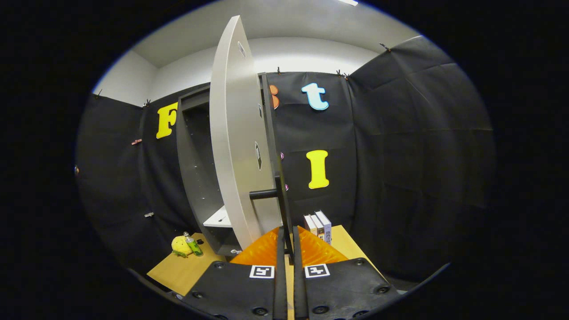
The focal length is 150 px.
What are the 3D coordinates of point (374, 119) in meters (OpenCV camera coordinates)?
(0.549, -0.337, 0.760)

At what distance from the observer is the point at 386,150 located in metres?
0.72

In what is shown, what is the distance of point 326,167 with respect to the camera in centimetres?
94.2

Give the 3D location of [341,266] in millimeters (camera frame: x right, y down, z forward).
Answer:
(30, 63, 57)

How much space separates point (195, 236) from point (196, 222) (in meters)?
0.16

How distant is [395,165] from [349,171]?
338mm

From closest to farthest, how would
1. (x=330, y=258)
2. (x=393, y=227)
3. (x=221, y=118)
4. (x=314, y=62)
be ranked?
(x=330, y=258) → (x=221, y=118) → (x=393, y=227) → (x=314, y=62)

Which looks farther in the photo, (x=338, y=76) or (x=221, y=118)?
(x=338, y=76)

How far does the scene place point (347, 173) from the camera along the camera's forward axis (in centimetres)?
94.7

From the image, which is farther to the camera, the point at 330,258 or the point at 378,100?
the point at 378,100

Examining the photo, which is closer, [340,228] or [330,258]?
[330,258]

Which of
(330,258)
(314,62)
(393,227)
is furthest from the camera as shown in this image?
(314,62)

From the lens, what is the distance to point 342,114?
90.9 cm

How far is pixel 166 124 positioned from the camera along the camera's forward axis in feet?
2.50

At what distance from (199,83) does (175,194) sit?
978 millimetres

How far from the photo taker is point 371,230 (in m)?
0.85

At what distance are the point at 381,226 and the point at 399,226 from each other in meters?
0.17

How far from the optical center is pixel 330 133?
3.020ft

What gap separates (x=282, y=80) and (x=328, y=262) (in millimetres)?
1100

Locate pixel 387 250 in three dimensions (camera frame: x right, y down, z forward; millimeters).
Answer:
(699, 680, 662)

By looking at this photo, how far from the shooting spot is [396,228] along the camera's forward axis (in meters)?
0.64

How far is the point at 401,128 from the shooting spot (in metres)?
0.58

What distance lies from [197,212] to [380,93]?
1164 mm
